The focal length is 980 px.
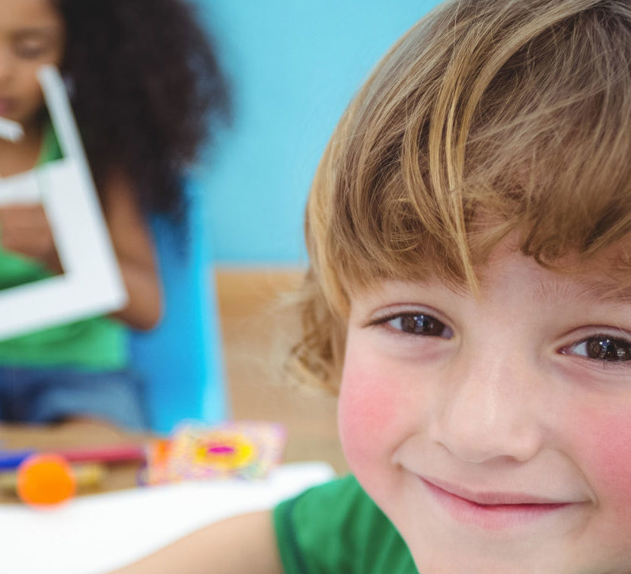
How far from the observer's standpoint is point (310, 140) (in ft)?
7.14

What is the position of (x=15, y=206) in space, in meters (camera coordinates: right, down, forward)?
(-0.33, -0.09, 1.06)

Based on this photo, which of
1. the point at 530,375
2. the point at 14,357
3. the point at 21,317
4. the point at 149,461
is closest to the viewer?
the point at 530,375

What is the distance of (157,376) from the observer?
114 centimetres

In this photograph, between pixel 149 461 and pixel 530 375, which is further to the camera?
pixel 149 461

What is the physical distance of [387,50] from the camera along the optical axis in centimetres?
42

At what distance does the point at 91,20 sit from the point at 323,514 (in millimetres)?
706

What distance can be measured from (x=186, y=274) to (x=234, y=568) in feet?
1.95

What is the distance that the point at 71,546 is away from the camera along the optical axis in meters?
0.57

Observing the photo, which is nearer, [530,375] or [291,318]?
[530,375]

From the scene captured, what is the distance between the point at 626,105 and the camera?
344 mm

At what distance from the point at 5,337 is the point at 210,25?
17.8 inches

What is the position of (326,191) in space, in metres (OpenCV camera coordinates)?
(0.00, -0.04, 0.43)

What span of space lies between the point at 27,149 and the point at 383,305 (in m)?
0.77

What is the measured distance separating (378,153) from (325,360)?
0.62 ft

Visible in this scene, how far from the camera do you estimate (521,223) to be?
346mm

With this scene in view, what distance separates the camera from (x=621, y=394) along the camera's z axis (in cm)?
35

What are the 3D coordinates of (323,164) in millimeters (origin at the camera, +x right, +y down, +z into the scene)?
(3, -53, 437)

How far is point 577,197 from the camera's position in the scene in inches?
13.3

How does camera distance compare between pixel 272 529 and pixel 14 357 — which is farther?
pixel 14 357

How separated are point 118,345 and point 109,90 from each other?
0.28 metres

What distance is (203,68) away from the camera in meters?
1.16

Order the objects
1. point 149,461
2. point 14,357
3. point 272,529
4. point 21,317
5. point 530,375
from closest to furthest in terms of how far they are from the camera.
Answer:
point 530,375
point 272,529
point 149,461
point 21,317
point 14,357
